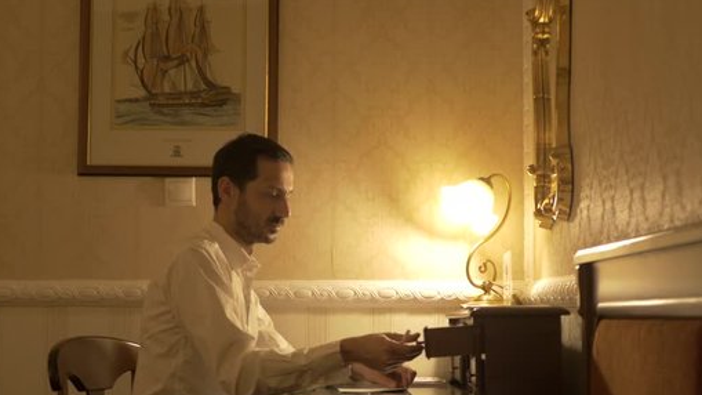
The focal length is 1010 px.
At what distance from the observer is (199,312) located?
232 cm

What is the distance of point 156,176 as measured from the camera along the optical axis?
3762mm

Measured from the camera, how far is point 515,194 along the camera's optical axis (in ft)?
12.4

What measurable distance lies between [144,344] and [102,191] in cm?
140

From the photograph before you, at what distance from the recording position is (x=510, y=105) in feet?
12.5

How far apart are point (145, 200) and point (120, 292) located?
0.35 m

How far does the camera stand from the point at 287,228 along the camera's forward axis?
376 cm

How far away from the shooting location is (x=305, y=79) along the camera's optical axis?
12.5ft

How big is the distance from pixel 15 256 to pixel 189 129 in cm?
79

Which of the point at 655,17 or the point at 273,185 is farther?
the point at 273,185

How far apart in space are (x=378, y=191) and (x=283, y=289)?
0.51 m

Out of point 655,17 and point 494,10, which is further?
point 494,10

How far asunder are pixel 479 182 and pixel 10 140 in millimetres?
1742

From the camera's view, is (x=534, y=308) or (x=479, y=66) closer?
(x=534, y=308)

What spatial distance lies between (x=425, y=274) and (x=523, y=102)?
29.1 inches

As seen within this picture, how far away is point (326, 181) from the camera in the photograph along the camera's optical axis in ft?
12.4

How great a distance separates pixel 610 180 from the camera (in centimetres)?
255

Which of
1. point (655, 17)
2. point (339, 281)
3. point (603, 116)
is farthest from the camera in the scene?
point (339, 281)

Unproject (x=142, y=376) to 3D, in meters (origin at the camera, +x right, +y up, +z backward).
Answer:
(-0.51, -0.43, -2.46)

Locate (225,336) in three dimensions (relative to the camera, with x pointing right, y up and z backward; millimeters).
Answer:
(-281, -310, -2261)

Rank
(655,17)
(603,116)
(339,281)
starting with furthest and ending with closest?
(339,281), (603,116), (655,17)

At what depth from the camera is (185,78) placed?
12.5 feet

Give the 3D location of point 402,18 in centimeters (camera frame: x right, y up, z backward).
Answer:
(19, 68, -384)
